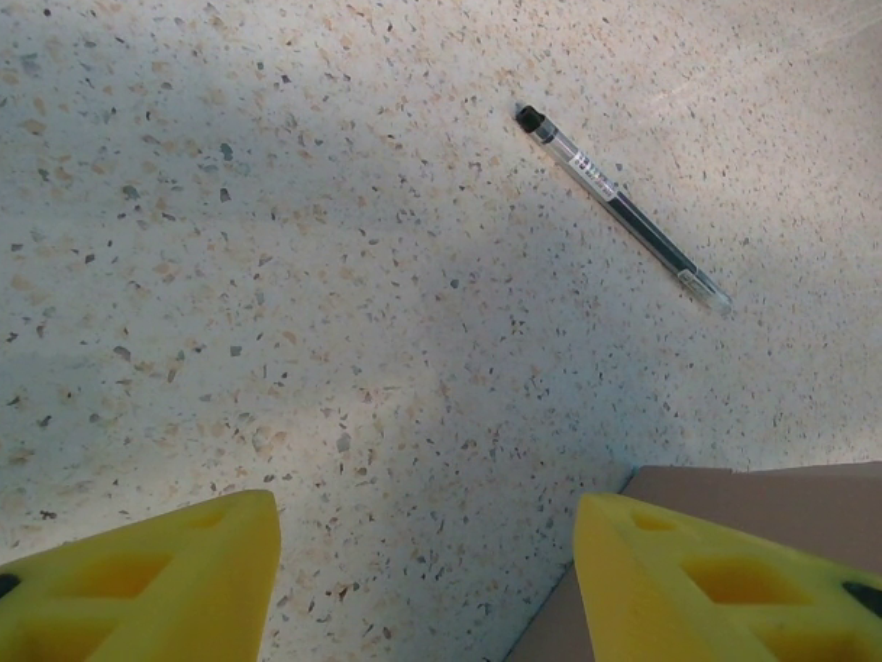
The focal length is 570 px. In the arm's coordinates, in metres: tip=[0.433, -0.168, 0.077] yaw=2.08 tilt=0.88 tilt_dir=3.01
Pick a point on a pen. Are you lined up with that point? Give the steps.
Pen: pixel (536, 125)
Where the gripper would land, going straight down: (281, 486)
Gap right in the picture ≈ 0.088 m
Gap up in the picture ≈ 0.125 m
Picture right, in the arm's axes = (cos(yaw), sin(yaw)) = (cos(2.08), sin(2.08)) = (-0.487, 0.873)
Picture up, in the arm's axes = (-sin(yaw), cos(yaw)) = (-0.873, -0.487)
Move = gap right × picture right + gap up × picture up = 0.088 × (-0.487, 0.873) + 0.125 × (-0.873, -0.487) = (-0.152, 0.016) m
New position = tip + move = (0.433, -0.168) + (-0.152, 0.016) = (0.281, -0.152) m
Length of the move = √((-0.152)² + 0.016²) = 0.153 m
Lined up (within 0.02 m)? 0.153 ≥ 0.02, so no
